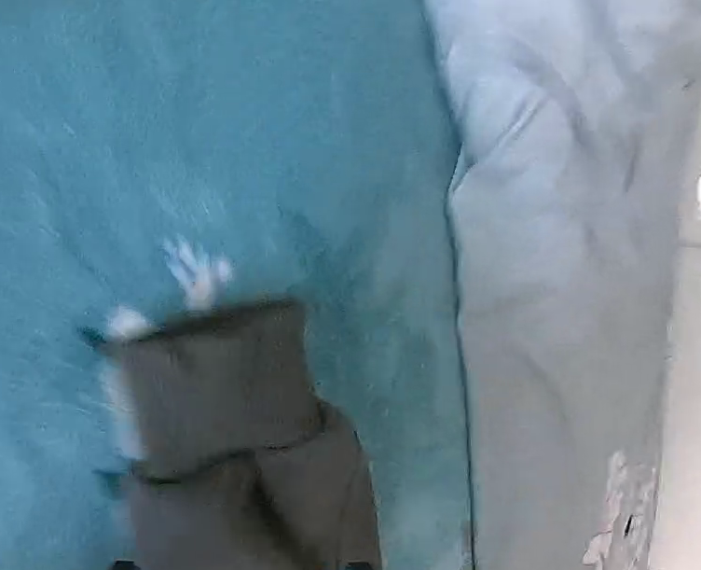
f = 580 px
Would you say pixel (x=446, y=227) is behind pixel (x=116, y=27), depth-wise, from the camera's view? Answer yes or no. yes
Depth reading at pixel (x=58, y=24)? Roughly is fine. Close to 7 in.
Distance of pixel (x=479, y=196) from the lens? Roughly is fine. Looks like 14 in.
Which is the more faraway one, pixel (x=91, y=169) or pixel (x=588, y=88)? That's pixel (x=588, y=88).
At what distance from the camera does pixel (x=132, y=145) appear? Roughly is fine. Maybe 8 in.
Pixel (x=116, y=27) to pixel (x=479, y=196), how far? Roughly is fine. It comes to 9 in.
Pixel (x=588, y=88) from pixel (x=91, y=169), distance? Roughly is fine. Around 13 in, point to point.
How far off is pixel (x=58, y=24) from pixel (x=132, y=145)? Roughly is fine. It's about 2 in.
